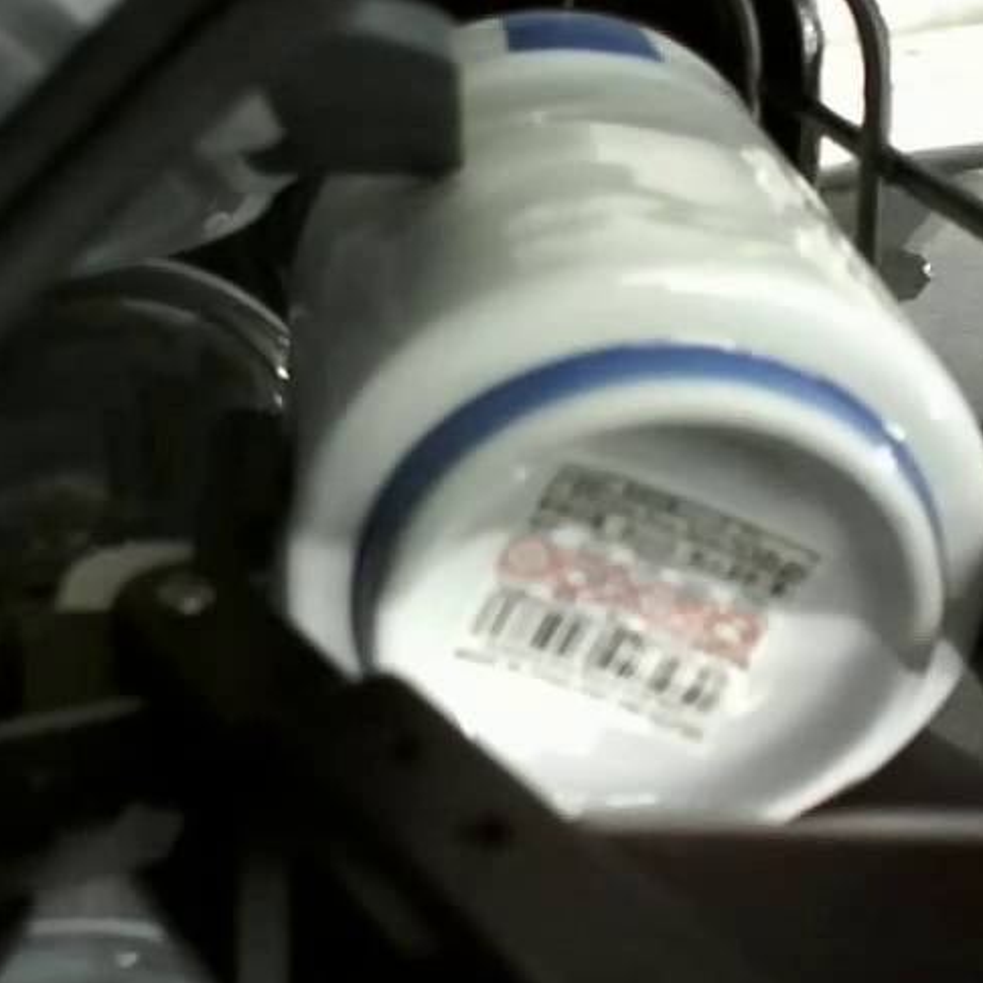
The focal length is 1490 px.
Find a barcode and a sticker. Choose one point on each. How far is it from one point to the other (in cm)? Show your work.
Barcode: pixel (576, 639), depth ≈ 14.5 cm
Sticker: pixel (639, 588), depth ≈ 14.3 cm
Offset in the image plane ≈ 0.8 cm
Depth offset = 14.5 - 14.3 = 0.2 cm
Distance = √(offset in the image plane² + depth offset²) = √(0.8² + 0.2²) = 0.8 cm
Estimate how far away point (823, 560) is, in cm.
14.1
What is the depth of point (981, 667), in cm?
14.9
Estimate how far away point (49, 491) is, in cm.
20.8
